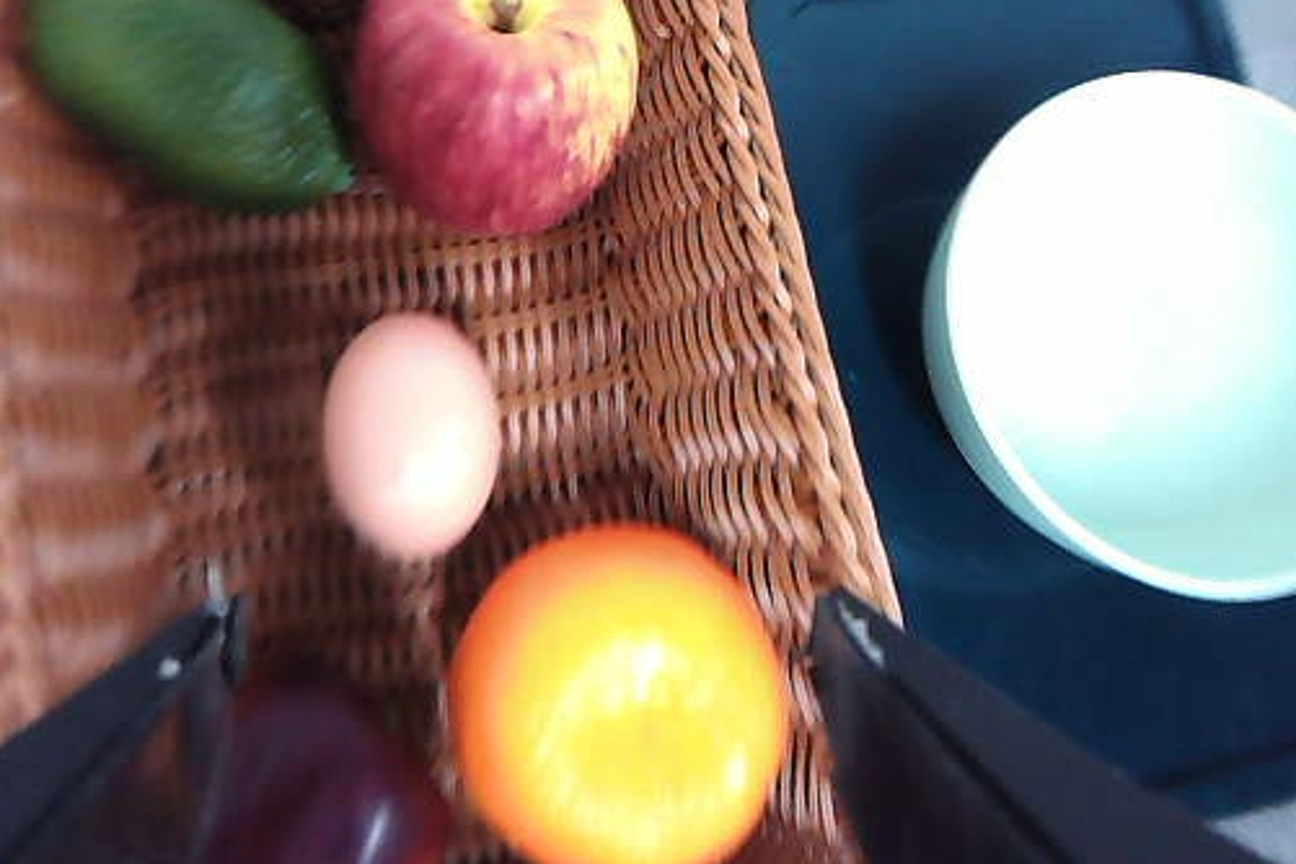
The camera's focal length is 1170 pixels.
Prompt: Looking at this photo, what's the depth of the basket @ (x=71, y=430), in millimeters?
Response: 275 mm.

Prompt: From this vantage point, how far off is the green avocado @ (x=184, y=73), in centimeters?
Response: 27.3 cm.

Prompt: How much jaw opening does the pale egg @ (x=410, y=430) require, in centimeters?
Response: 4.3 cm.

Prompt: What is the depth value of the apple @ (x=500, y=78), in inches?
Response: 10.4 in.

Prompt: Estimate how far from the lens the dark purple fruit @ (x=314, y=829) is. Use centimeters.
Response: 23.8 cm.

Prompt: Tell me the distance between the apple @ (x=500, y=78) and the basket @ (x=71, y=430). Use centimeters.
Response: 12.9 cm.

